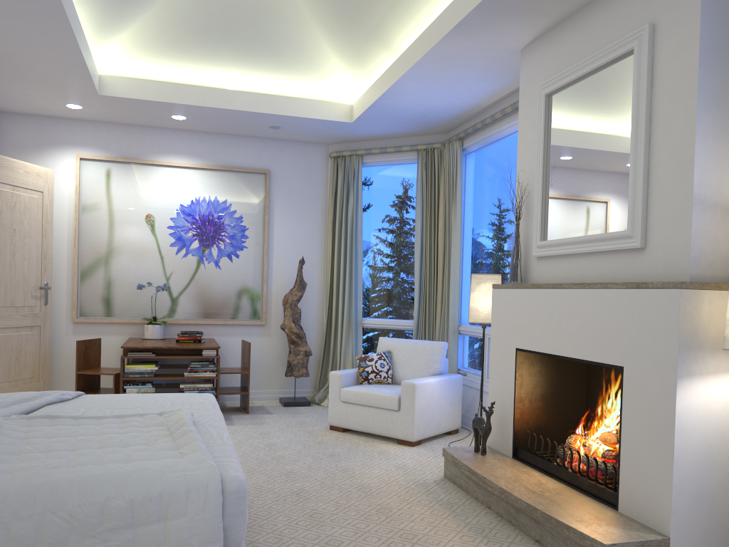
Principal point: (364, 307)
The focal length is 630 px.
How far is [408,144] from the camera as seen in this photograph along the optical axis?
5767 millimetres

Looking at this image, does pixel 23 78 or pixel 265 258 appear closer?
pixel 23 78

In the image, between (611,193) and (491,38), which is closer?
(611,193)

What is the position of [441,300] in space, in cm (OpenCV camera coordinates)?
(68, -6, 551)

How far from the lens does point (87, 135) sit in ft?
18.1

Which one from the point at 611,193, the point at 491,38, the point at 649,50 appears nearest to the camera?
the point at 649,50

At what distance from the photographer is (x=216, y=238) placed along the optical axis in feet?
19.2

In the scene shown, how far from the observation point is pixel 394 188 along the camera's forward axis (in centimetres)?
592

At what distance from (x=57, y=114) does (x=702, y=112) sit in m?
4.96

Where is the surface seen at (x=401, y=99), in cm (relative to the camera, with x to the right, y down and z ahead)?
(27, -154, 467)

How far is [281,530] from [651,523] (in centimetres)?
152

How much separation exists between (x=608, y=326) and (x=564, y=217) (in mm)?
725

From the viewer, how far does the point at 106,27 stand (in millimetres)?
4374

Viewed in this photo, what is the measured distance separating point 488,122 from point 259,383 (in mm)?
3137

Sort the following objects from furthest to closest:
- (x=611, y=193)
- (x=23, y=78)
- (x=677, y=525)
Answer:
1. (x=23, y=78)
2. (x=611, y=193)
3. (x=677, y=525)

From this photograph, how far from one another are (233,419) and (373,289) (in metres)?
1.82

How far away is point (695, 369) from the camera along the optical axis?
237 centimetres

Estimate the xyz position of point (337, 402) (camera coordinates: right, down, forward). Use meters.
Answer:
(-0.20, 0.72, 4.78)

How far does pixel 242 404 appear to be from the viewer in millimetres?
5590

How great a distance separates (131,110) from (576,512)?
4.50 metres

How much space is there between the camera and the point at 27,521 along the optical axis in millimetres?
1644

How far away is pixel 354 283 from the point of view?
5.94 meters

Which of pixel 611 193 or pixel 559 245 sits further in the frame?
pixel 559 245
